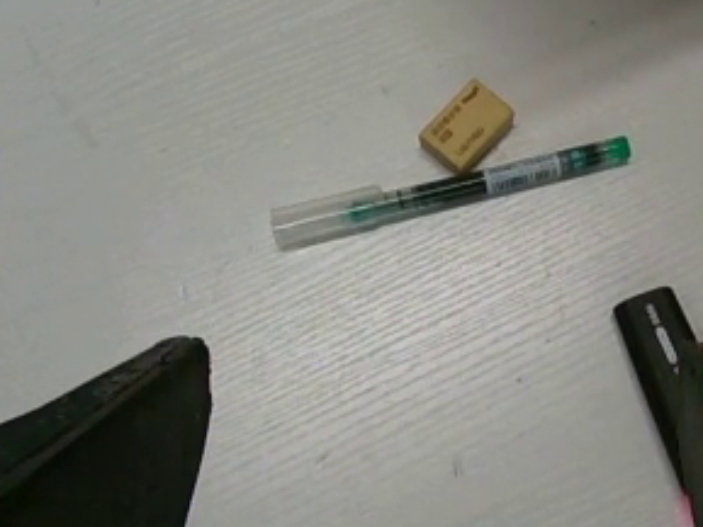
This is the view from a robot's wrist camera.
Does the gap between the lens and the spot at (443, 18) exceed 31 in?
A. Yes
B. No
B. No
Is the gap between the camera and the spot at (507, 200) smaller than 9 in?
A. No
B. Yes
A. No
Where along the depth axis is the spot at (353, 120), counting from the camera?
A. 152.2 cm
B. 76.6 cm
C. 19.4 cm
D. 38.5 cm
D. 38.5 cm
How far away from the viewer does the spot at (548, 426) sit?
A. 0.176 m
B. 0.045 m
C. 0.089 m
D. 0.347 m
D. 0.347 m
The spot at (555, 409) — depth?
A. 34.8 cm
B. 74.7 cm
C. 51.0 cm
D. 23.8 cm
A. 34.8 cm
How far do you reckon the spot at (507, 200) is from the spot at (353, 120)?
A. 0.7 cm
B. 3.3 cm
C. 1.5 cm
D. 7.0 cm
D. 7.0 cm
